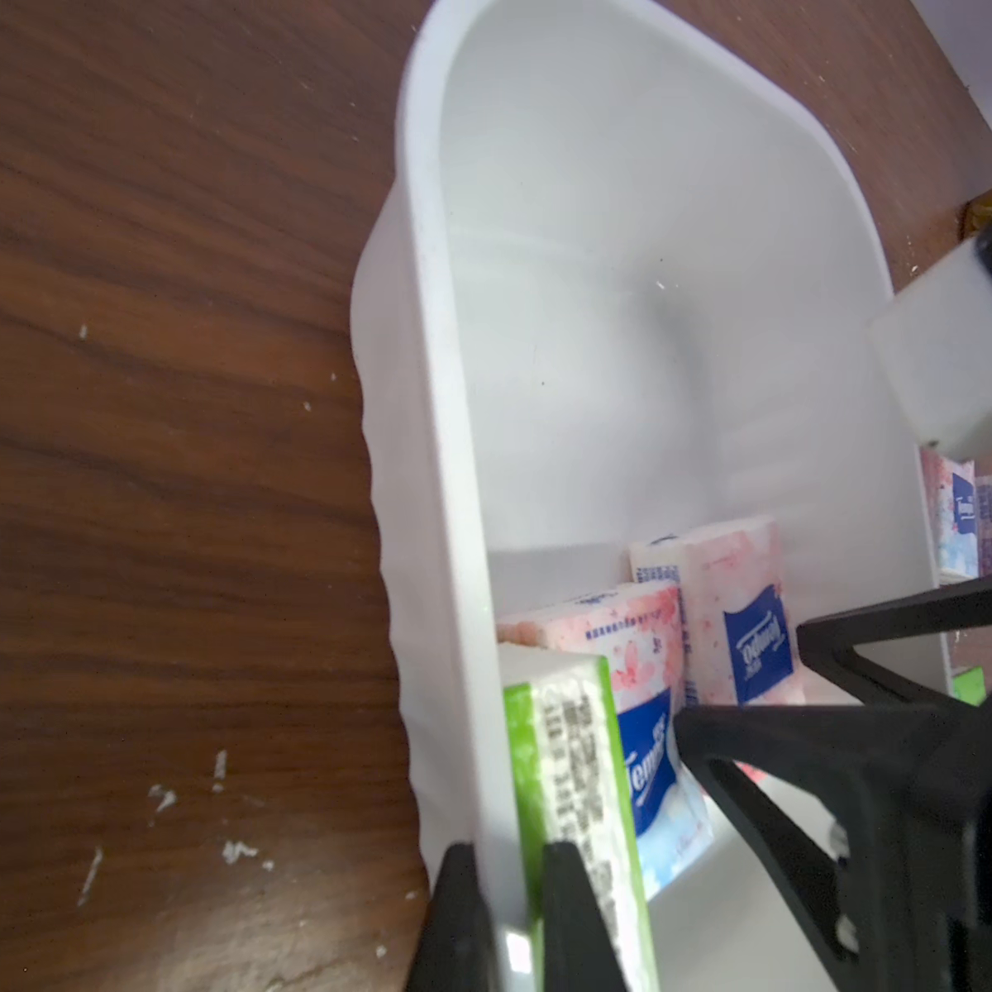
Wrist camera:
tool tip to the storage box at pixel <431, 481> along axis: 1.5 centimetres
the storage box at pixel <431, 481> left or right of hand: left
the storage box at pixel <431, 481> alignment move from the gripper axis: left by 1.5 centimetres, then up by 5.7 centimetres
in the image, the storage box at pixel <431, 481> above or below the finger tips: above
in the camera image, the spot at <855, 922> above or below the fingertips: below
